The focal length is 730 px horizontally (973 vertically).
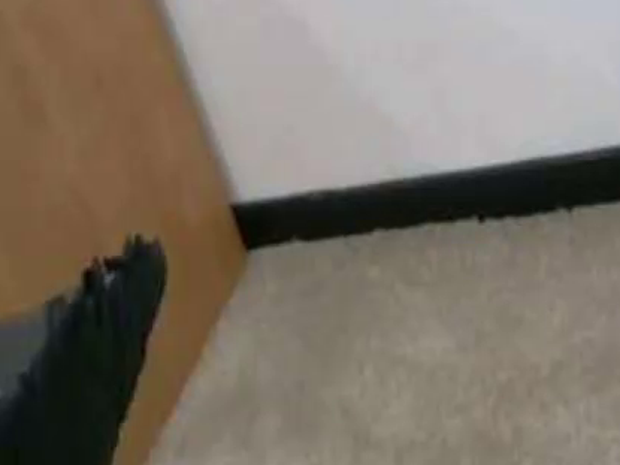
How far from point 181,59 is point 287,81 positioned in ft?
0.43

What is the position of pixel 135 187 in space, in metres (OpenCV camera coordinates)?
(-0.181, -0.035, 0.802)

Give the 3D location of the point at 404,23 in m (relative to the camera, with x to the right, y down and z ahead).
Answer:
(0.099, -0.162, 0.752)

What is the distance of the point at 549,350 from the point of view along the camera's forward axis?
650 millimetres

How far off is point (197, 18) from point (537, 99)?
1.261ft

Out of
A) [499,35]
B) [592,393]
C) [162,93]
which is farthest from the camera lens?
[162,93]

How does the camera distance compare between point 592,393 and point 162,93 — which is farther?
point 162,93

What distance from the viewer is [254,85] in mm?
863

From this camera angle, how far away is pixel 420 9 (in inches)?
29.01

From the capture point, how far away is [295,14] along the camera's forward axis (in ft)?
2.62

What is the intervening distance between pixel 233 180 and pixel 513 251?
0.37m

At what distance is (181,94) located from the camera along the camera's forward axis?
2.881ft

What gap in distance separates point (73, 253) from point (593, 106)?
1.712 ft

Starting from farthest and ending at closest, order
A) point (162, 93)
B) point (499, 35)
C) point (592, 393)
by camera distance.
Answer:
point (162, 93), point (499, 35), point (592, 393)

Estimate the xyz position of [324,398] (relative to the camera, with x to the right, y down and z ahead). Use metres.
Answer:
(0.017, 0.126, 0.733)

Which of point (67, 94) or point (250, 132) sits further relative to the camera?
point (250, 132)

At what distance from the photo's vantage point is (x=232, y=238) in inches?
36.94

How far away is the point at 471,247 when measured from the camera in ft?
2.61

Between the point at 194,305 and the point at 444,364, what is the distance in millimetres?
316

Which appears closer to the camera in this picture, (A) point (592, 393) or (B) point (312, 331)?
(A) point (592, 393)

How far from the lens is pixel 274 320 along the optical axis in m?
0.85

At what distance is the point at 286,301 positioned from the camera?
0.87 metres

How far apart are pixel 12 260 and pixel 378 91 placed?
38.3cm
